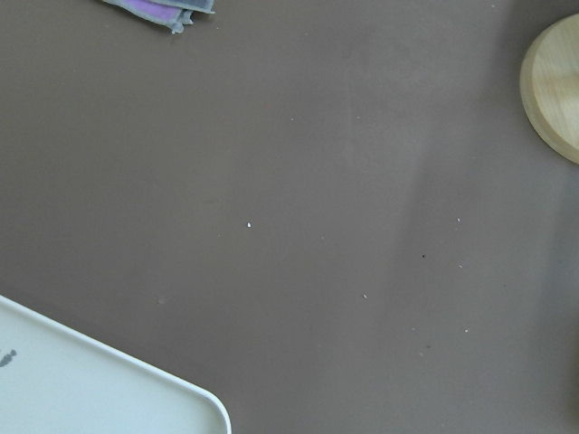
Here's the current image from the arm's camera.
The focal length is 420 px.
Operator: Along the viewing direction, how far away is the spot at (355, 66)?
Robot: 39.0 centimetres
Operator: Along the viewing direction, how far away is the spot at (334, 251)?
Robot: 35.7 centimetres
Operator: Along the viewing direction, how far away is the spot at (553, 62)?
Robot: 38.0 centimetres
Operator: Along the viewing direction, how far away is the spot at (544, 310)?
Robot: 34.6 centimetres
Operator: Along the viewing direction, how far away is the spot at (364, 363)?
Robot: 33.9 centimetres
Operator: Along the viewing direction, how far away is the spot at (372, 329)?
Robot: 34.4 centimetres
